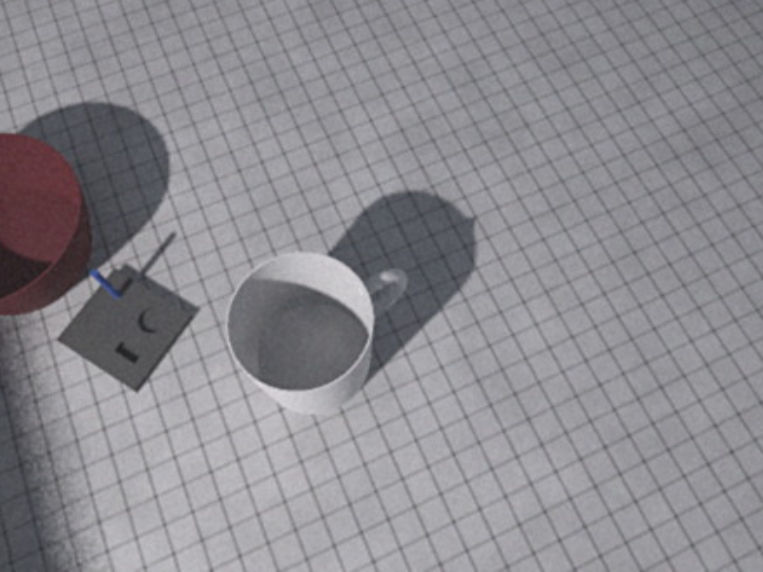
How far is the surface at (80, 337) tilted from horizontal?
0°
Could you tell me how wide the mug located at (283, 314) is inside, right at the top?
10 cm
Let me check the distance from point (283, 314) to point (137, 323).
12 cm
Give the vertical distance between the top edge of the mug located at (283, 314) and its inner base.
9 cm
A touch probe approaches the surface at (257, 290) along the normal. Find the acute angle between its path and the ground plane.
2°
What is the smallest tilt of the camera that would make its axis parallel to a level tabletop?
69°
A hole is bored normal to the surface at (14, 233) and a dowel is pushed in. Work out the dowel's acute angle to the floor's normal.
0°
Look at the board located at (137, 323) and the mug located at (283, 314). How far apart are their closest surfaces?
6 cm
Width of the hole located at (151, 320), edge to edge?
2 cm
